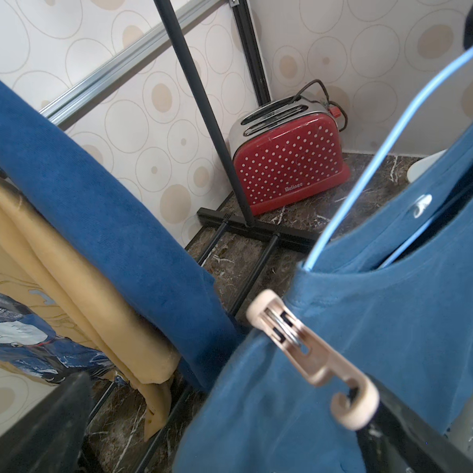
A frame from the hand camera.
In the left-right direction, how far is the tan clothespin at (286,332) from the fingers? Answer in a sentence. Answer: That's 2.6 centimetres to the right.
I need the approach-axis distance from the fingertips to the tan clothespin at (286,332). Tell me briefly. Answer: Something like 1.6 centimetres.
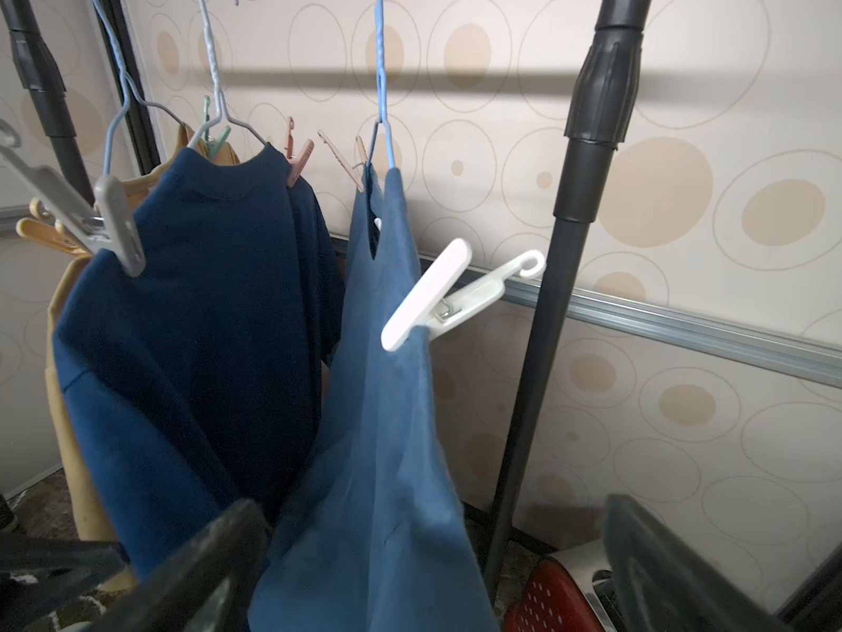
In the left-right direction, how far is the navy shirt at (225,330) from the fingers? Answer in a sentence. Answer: That's 18.3 centimetres to the left.
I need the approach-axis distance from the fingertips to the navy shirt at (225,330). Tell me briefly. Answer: Something like 20.5 centimetres.
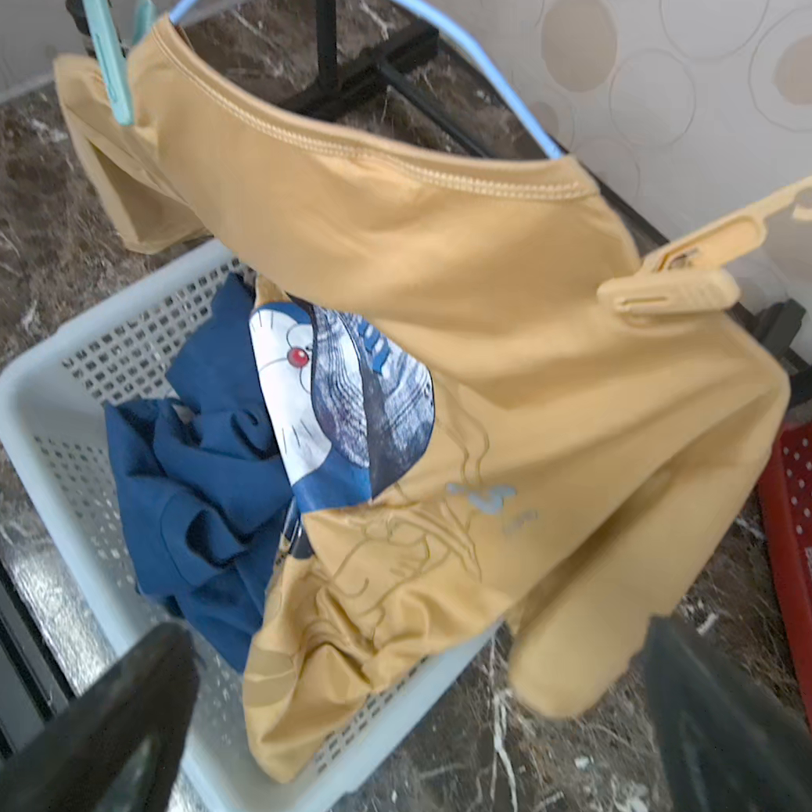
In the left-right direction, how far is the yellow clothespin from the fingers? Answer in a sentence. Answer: That's 8.4 centimetres to the right.
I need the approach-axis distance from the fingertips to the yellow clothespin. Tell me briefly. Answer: Something like 10.9 centimetres.
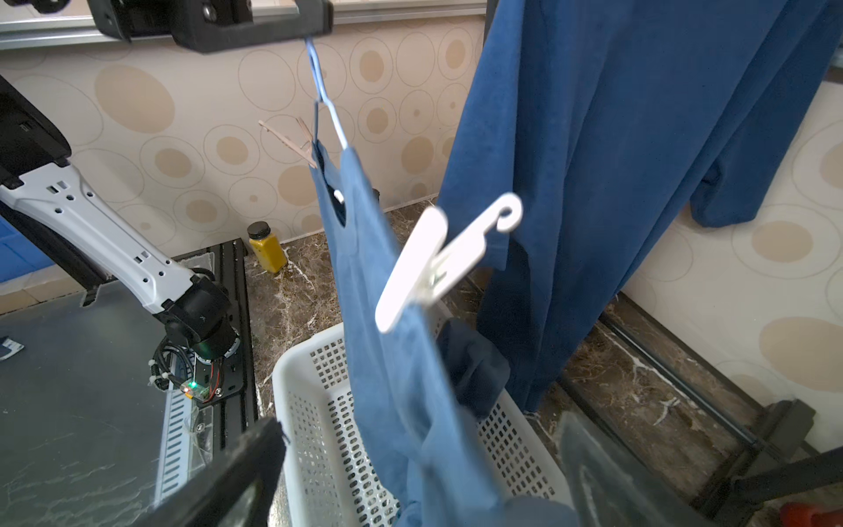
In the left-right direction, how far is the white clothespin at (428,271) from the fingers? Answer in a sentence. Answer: That's 0.3 centimetres to the right.
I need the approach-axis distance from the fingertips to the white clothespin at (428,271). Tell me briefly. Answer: Something like 6.3 centimetres.
